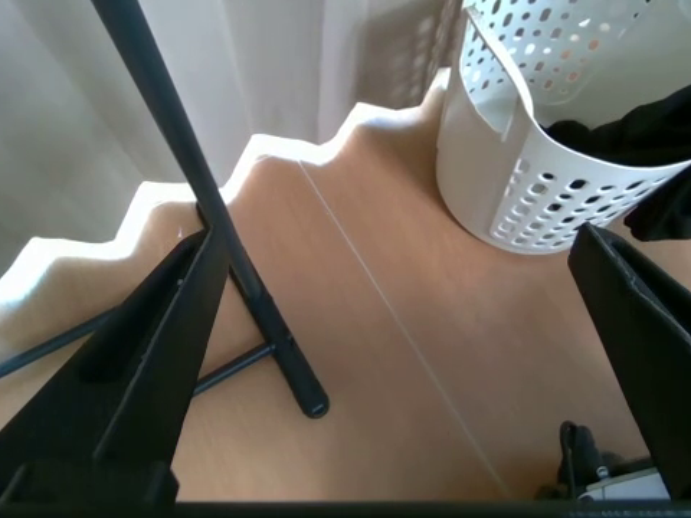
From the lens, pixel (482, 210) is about 70.2 centimetres away.
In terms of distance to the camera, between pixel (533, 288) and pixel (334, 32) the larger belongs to pixel (533, 288).
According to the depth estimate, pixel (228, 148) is 76.9 centimetres from the camera.
